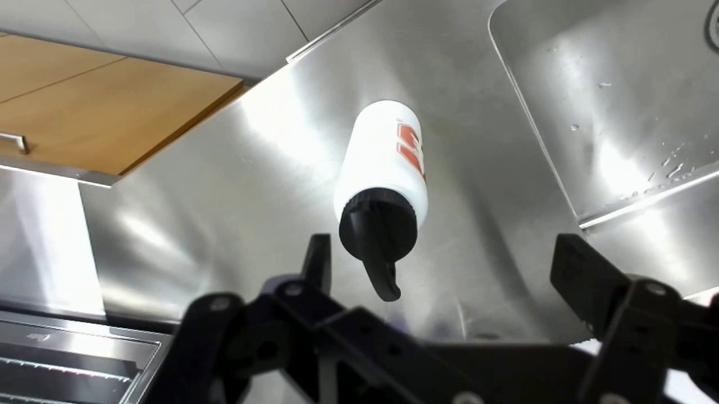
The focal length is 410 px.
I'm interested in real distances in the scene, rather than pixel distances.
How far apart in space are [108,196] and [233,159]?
0.230 m

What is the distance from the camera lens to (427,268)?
26.82 inches

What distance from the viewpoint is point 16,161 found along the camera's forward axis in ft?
2.190

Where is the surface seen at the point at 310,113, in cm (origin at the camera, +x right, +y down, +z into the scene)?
(-7.0, -12.1, 55.1)

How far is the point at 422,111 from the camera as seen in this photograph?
54.3 cm

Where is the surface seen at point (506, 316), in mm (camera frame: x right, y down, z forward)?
(252, 199, 724)

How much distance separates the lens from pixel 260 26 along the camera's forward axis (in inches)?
53.55

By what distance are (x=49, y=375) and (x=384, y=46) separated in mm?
833

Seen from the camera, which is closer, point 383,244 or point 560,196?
point 383,244

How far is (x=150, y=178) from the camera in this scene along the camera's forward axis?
24.67 inches

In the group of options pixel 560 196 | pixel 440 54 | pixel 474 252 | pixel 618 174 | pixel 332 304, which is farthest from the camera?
pixel 618 174

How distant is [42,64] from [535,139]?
1315 mm

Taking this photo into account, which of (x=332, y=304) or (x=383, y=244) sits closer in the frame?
(x=332, y=304)

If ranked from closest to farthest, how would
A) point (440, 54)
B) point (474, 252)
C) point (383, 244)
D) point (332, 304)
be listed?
point (332, 304) → point (383, 244) → point (440, 54) → point (474, 252)

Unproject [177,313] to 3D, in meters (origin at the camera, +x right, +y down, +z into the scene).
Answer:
(-0.354, 0.210, 0.789)

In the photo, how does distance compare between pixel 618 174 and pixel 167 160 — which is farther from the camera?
pixel 618 174

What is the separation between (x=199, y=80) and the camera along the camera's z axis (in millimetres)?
1302

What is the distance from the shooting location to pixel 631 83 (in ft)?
2.446

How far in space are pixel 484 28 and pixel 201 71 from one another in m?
1.169

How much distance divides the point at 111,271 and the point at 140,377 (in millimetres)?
200

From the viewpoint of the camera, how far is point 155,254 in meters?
0.713

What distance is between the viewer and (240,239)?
0.678 m

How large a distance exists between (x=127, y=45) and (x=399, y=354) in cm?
167.9
